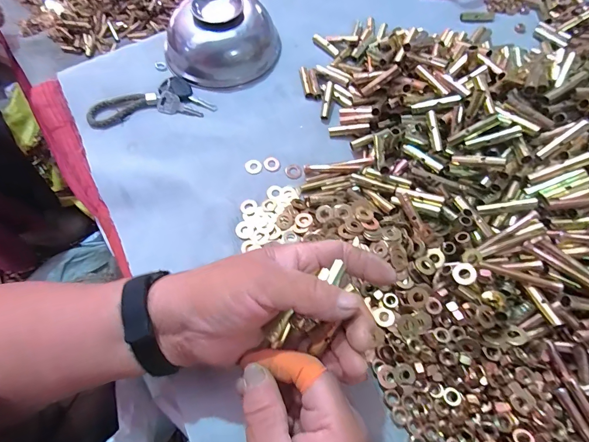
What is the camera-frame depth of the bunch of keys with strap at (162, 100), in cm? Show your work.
Edges: (87, 122), (216, 106)
True size parallel to the image plane ~ 14.7 cm
Size in the image = sqrt((216 - 87)**2 + (122 - 106)**2) = 130 px
Focal length ~ 350 px
Distance = focal length * true size / size in the image = 350 * 14.7 / 130 = 39.6 cm
